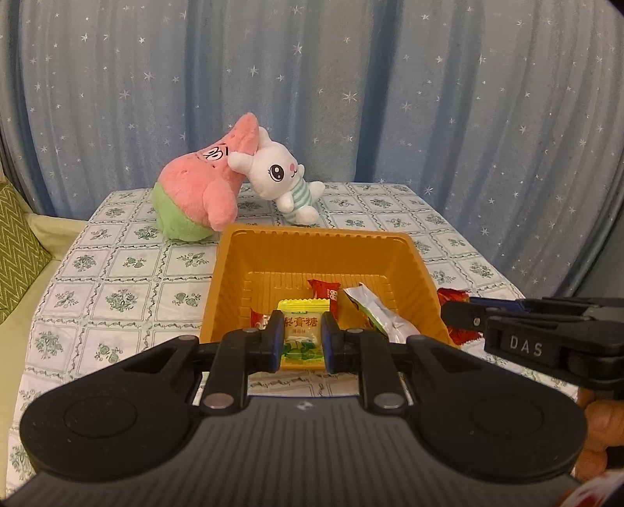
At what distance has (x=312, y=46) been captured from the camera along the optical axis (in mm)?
591

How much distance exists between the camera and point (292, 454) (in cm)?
4.5

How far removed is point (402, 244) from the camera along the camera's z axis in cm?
41.2

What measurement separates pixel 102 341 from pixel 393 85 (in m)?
0.817

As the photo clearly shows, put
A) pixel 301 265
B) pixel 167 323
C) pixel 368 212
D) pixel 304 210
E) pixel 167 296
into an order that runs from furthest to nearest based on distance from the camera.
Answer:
pixel 368 212 → pixel 304 210 → pixel 301 265 → pixel 167 296 → pixel 167 323

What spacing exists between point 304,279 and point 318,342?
0.279m

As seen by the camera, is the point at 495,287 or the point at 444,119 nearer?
the point at 495,287

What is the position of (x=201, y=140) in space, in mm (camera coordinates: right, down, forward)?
(-307, -318, 790)

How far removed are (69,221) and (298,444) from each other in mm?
1104

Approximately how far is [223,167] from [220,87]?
0.358m

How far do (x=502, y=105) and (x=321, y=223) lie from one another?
655 millimetres

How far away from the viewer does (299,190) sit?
1.691ft

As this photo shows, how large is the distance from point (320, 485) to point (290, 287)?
0.369 meters

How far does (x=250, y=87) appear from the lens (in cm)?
65.5

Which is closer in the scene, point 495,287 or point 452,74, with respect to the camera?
point 495,287

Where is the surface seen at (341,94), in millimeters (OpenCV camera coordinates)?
(86, -354, 605)

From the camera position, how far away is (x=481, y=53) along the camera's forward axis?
1.843 ft

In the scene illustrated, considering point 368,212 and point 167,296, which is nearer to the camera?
point 167,296

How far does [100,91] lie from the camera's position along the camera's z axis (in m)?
0.625

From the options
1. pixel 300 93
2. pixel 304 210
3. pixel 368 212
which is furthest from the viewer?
pixel 300 93

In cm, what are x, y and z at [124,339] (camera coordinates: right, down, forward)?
(-22.4, 11.6, 30.0)

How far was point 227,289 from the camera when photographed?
329 mm

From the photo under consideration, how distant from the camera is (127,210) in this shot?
21.06 inches
